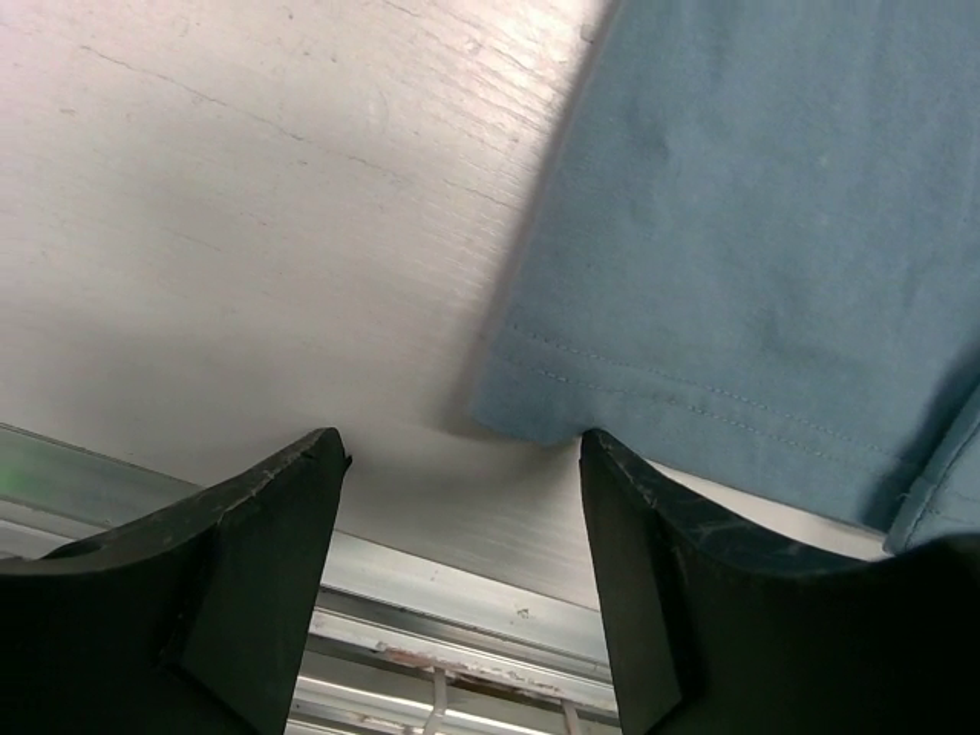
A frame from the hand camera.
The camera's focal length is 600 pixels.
How far in front of the tool tip does the teal t-shirt near (735,230) sit along the gripper's pointing direction, ignoring sideways offset, in inches?
Answer:
1.3
For the teal t-shirt near (735,230), what's the left/right correction for the gripper, in inches? Use signs: + is right.
Answer:
+2.6
